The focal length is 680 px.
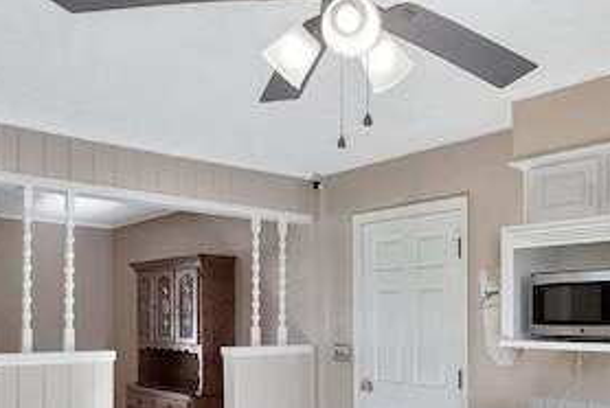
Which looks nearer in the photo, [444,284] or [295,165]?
[444,284]

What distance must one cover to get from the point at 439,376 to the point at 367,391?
64 cm

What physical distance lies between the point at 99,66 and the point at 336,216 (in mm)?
2250

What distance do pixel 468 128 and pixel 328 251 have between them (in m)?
1.49

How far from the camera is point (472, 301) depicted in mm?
3836

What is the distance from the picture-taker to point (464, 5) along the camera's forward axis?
94.6 inches

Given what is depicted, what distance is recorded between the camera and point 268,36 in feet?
8.74

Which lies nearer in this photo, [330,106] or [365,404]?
[330,106]

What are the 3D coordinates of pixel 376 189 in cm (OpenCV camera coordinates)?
(49, -8, 459)

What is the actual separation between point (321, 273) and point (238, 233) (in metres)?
1.12

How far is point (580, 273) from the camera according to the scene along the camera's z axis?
110 inches

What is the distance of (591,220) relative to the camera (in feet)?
9.01

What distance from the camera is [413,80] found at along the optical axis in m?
3.12

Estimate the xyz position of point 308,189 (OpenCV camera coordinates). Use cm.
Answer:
(3, -8, 506)

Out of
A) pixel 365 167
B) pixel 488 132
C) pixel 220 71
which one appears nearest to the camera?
pixel 220 71

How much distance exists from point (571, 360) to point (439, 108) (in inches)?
55.7

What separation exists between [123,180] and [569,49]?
8.46ft

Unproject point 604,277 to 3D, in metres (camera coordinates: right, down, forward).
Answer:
(1.22, 0.30, 2.69)

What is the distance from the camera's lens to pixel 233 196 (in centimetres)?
466

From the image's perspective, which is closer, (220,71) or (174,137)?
(220,71)

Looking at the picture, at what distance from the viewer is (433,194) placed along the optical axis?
4178 mm

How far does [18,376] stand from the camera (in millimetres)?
3614

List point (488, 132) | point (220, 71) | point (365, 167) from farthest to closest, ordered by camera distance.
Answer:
point (365, 167)
point (488, 132)
point (220, 71)
